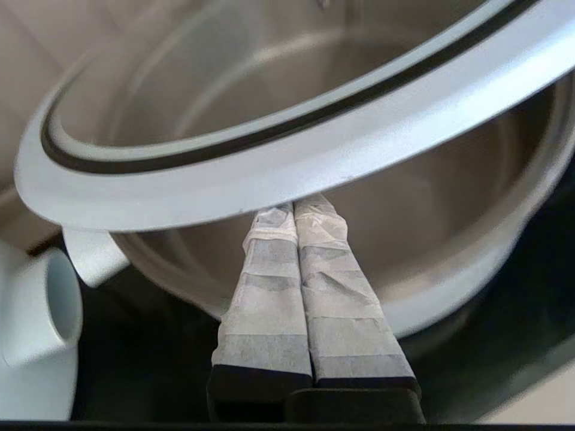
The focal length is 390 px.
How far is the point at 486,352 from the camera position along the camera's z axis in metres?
0.264

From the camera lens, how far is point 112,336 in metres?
0.332

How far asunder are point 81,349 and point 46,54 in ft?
0.977

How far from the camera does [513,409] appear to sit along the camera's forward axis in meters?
0.246

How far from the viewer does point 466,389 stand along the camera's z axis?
10.06 inches

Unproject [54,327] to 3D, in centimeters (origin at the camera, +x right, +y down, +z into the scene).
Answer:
(-15.9, 7.7, 25.4)

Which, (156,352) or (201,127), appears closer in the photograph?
(156,352)

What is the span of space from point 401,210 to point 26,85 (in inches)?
15.69

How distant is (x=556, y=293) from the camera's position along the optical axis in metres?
0.272

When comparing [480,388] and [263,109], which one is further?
[263,109]

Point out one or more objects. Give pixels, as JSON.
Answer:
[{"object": "open pot", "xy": [475, 269]}]

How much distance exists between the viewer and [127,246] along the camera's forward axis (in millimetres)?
220

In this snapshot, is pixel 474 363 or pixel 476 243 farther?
pixel 474 363

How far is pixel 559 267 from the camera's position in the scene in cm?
27.9

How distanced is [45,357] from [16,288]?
57 mm

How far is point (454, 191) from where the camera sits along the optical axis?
0.297 metres

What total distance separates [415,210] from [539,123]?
99 millimetres

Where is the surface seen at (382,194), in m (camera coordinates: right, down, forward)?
(0.076, -0.017, 0.322)
